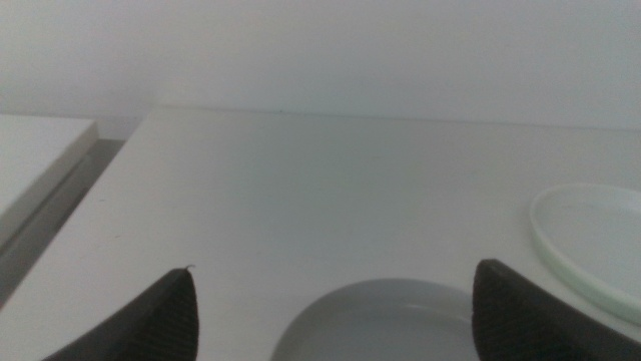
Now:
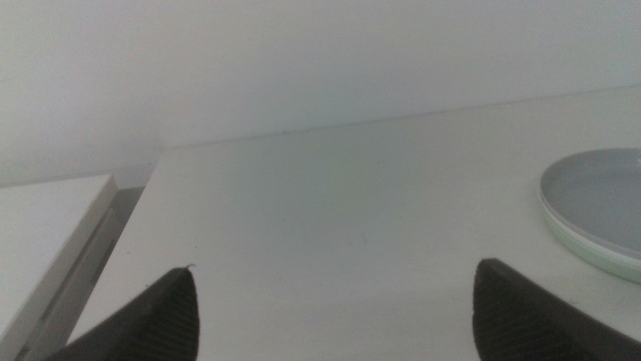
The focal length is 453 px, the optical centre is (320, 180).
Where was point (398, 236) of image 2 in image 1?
[385, 232]
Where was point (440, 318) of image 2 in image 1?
[418, 319]
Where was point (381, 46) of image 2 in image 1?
[396, 42]
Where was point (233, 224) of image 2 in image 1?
[217, 191]
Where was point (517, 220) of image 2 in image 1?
[506, 236]
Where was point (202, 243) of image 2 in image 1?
[182, 204]
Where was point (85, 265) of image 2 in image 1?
[52, 207]
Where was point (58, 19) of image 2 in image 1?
out of view
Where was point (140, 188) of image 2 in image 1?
[121, 140]
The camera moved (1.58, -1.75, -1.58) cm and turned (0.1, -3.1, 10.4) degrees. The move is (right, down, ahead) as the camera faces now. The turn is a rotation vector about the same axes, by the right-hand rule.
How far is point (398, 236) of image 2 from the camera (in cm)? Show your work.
In image 1: (385, 232)
Lens distortion: small
Without the rotation = (385, 232) rotated by (-0.1, 3.1, -10.4) degrees = (419, 218)
Disparity in x = 419 - 398 = 21 px
Pixels from centre = 419 - 320 = 99 px
Depth = (focal length * move right - pixels from centre * move ahead) / disparity = (453 * 1.58 - 99 * (-1.58)) / 21 = (715.74 - (-156.42)) / 21 = 872.16 / 21 = 41.5 cm
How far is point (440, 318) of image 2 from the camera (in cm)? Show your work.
In image 1: (418, 319)
Lens distortion: small
Without the rotation = (418, 319) rotated by (-0.1, 3.1, -10.4) degrees = (468, 299)
Disparity in x = 468 - 440 = 28 px
Pixels from centre = 468 - 320 = 148 px
Depth = (focal length * move right - pixels from centre * move ahead) / disparity = (453 * 1.58 - 148 * (-1.58)) / 28 = (715.74 - (-233.84)) / 28 = 949.58 / 28 = 33.9 cm
